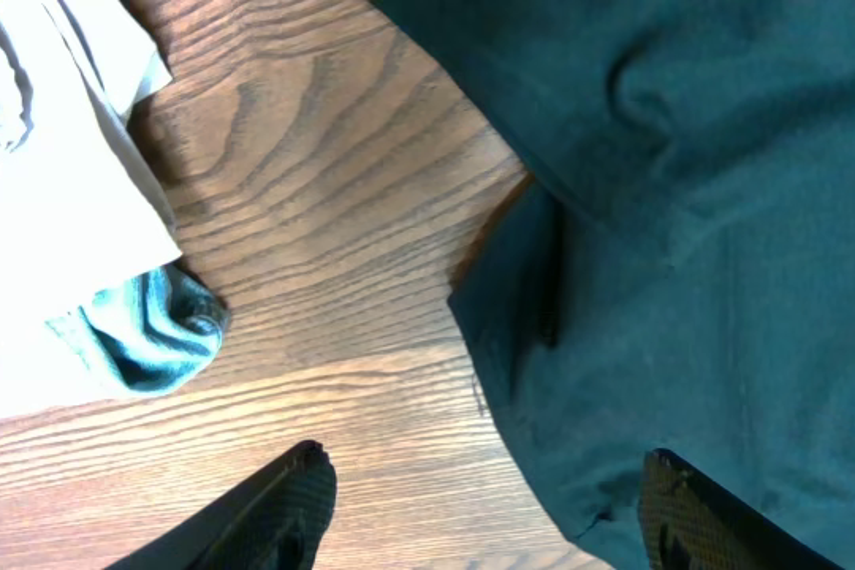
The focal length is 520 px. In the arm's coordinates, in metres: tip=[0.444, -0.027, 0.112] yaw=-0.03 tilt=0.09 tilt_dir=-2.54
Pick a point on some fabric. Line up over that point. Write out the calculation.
Fabric: pixel (722, 300)
Spot straight below the gripper: (507, 226)
Offset right in the picture ≈ 0.089 m
Offset up in the picture ≈ -0.029 m
Picture right, in the arm's axes = (cos(yaw), sin(yaw)) = (cos(-0.03), sin(-0.03)) = (1.000, -0.030)
Picture up, in the arm's axes = (-sin(yaw), cos(yaw)) = (0.030, 1.000)
Move = offset right · picture right + offset up · picture up = 0.089 · (1.000, -0.030) + (-0.029) · (0.030, 1.000) = (0.088, -0.032) m
New position = tip + move = (0.444, -0.027) + (0.088, -0.032) = (0.532, -0.059) m
Length of the move = √(0.088² + (-0.032)²) = 0.094 m
Lined up before the move (within 0.02 m)? 0.094 ≥ 0.02, so no
